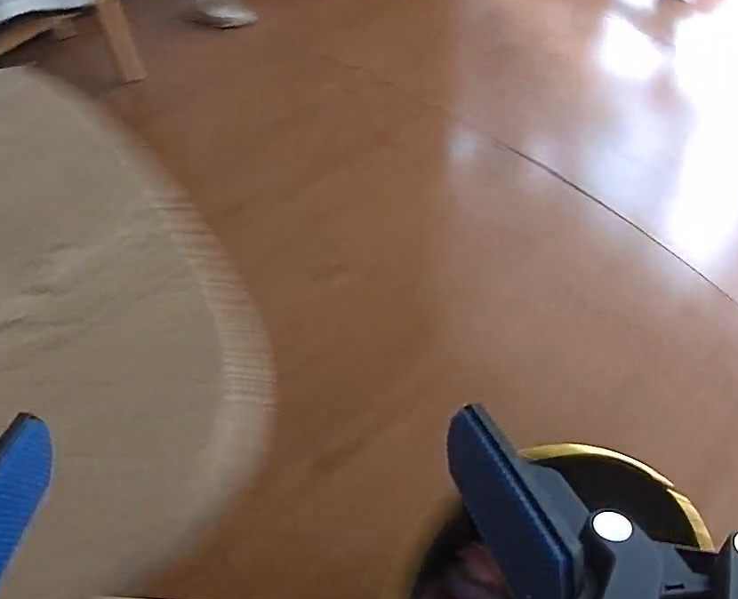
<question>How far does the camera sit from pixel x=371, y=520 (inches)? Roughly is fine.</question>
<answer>23in</answer>
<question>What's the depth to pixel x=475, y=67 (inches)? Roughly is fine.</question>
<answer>46in</answer>
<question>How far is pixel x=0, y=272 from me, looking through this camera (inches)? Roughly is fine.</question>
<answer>10in</answer>
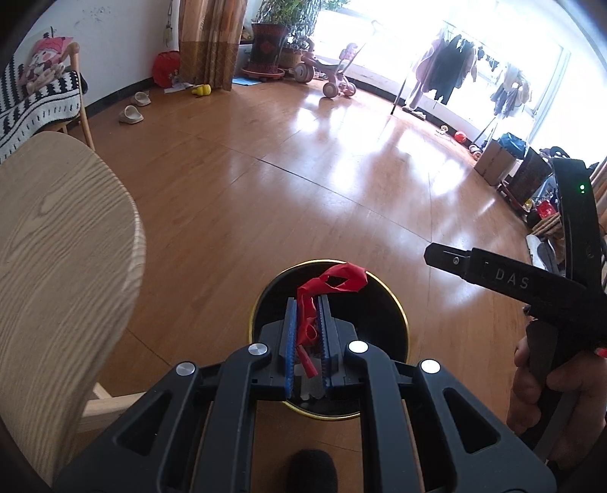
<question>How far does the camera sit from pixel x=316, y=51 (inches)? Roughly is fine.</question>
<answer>72in</answer>
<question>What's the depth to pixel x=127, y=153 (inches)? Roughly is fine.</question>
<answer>31in</answer>
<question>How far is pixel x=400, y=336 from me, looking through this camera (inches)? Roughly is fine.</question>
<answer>14in</answer>
